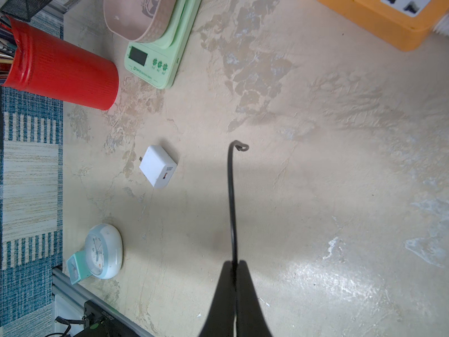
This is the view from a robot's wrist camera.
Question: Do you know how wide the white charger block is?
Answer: 5.5 cm.

